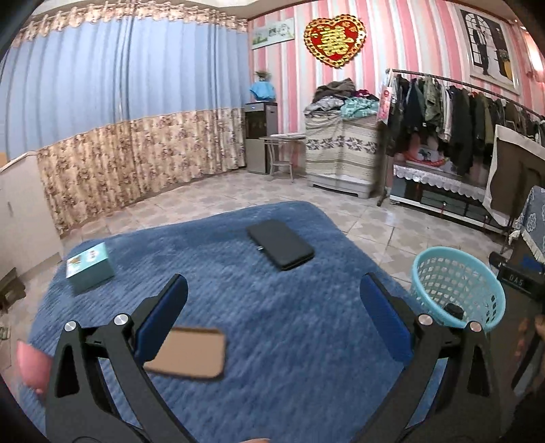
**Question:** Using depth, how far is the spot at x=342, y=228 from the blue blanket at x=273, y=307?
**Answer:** around 4.3 feet

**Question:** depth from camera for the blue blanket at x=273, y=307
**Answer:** around 0.9 feet

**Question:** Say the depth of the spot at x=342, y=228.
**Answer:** around 4.9 feet

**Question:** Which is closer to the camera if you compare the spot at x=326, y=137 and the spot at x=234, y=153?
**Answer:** the spot at x=326, y=137

